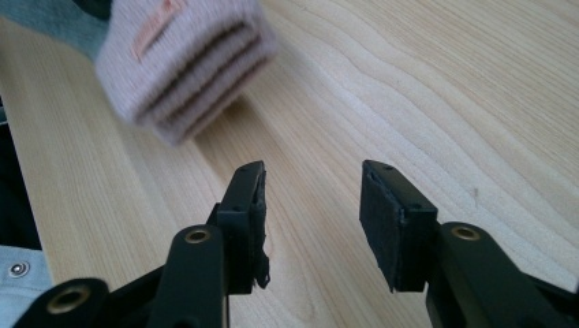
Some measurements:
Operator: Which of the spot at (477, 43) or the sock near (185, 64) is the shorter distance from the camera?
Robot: The sock near (185, 64).
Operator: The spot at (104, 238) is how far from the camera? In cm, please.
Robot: 17.8 cm.
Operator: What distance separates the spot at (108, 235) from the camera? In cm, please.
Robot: 17.8 cm.
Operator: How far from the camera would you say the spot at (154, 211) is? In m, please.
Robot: 0.178 m.
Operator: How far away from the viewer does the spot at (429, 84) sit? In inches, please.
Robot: 6.9 in.
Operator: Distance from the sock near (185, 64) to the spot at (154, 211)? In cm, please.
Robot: 9.5 cm.
